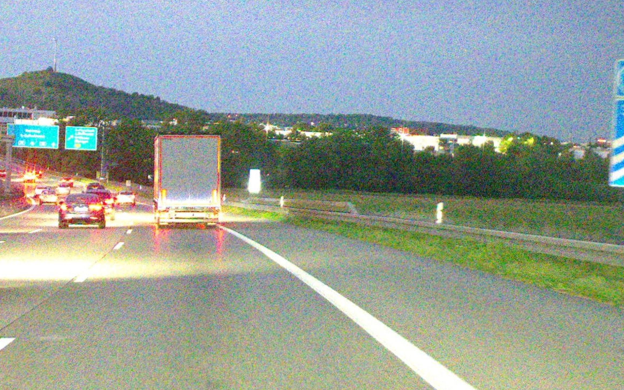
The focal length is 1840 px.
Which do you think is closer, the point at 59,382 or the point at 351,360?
the point at 59,382

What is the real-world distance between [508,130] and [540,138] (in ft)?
1.83

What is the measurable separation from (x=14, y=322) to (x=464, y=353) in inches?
235

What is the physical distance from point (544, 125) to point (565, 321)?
10.6 meters

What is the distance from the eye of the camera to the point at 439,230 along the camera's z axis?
4878cm

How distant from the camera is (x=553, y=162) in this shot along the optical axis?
105 feet

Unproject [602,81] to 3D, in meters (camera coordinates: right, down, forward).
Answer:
(4.97, -1.93, 31.67)

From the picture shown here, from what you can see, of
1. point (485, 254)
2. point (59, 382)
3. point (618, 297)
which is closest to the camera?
point (59, 382)

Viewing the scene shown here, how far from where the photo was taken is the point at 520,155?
32093mm

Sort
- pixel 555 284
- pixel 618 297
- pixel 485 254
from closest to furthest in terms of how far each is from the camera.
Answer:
pixel 618 297 → pixel 555 284 → pixel 485 254

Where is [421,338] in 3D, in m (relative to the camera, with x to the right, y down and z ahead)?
(1.13, 1.48, 19.09)

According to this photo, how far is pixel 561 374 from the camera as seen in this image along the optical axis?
15485mm

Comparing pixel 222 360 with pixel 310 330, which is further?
pixel 310 330

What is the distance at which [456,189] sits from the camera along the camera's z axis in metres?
47.1

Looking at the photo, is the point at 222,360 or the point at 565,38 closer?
the point at 222,360

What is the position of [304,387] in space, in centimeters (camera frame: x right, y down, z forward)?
(-6, 149, 1435)

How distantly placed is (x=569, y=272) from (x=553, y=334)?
34.5ft

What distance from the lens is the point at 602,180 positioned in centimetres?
3179

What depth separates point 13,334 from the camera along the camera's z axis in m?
19.1

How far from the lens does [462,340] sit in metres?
18.9

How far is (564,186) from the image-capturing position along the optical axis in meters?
31.8

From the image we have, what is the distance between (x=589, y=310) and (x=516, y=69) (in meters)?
8.71

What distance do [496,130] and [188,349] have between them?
15100 millimetres
